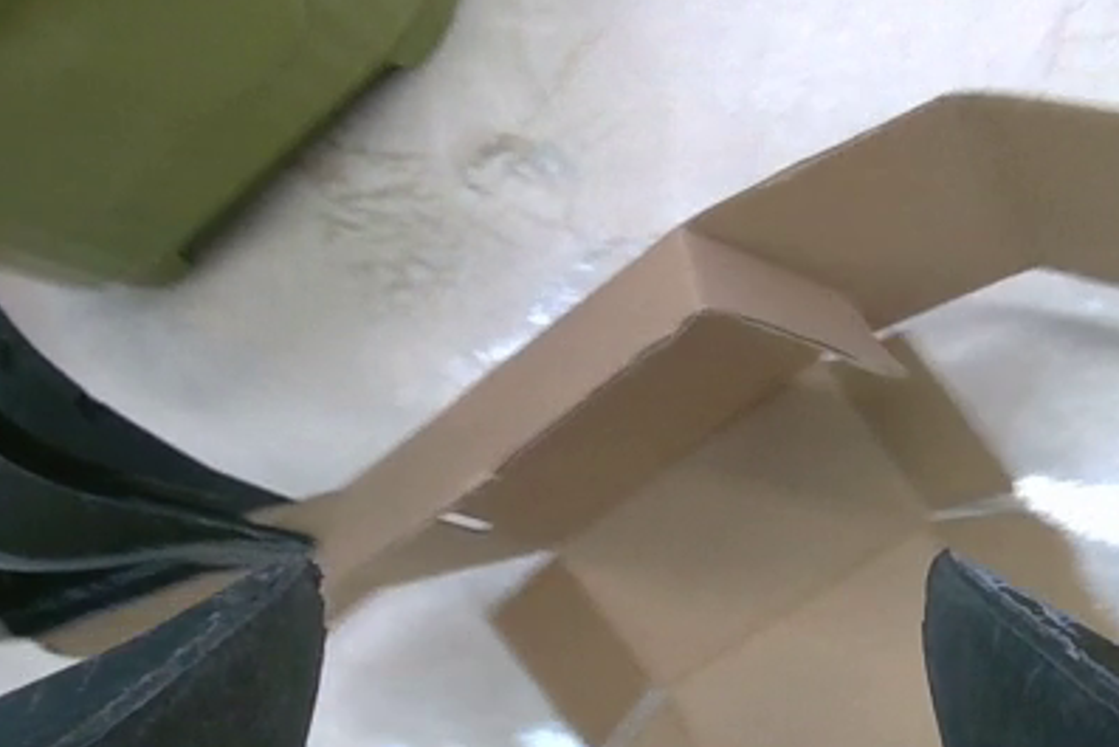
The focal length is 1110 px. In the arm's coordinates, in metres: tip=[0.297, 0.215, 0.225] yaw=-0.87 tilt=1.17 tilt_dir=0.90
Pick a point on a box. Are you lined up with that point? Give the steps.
Box: pixel (734, 463)
Where the gripper would land if lowered straight down: (920, 658)
Offset right in the picture ≈ -0.051 m
Offset up in the picture ≈ 0.061 m
Picture right, in the arm's axes = (cos(yaw), sin(yaw)) = (cos(-0.87), sin(-0.87)) = (0.645, -0.764)
Picture up, in the arm's axes = (-sin(yaw), cos(yaw)) = (0.764, 0.645)
Move = offset right × picture right + offset up × picture up = -0.051 × (0.645, -0.764) + 0.061 × (0.764, 0.645) = (0.014, 0.078) m
Target = tip + move = (0.297, 0.215) + (0.014, 0.078) = (0.311, 0.293) m
Distance to move = √(0.014² + 0.078²) = 0.079 m
Lined up (within 0.02 m)? 0.079 ≥ 0.02, so no
